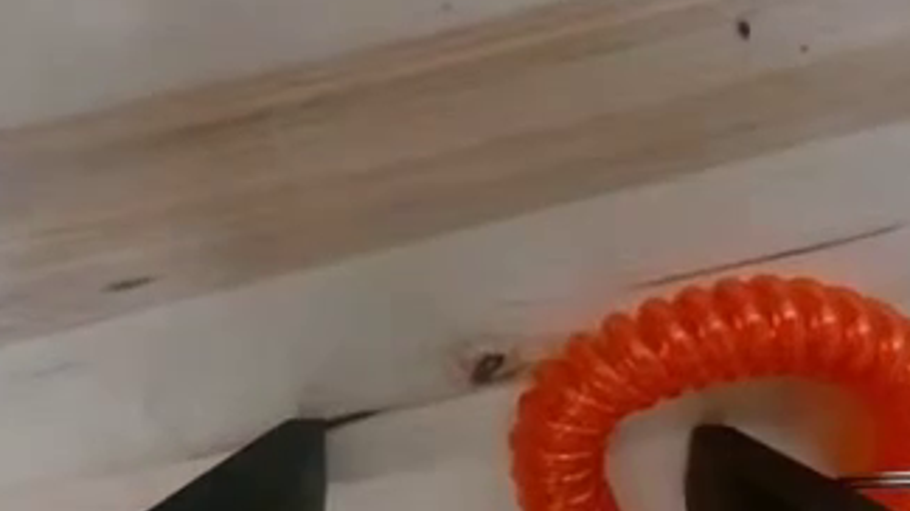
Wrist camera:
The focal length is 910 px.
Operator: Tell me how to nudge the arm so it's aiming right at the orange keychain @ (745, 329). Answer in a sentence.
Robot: Lining the jaws up with the orange keychain @ (745, 329) requires a translation of 20 mm right and 23 mm up.
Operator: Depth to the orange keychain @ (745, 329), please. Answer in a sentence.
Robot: In camera coordinates, the orange keychain @ (745, 329) has a depth of 90 mm.
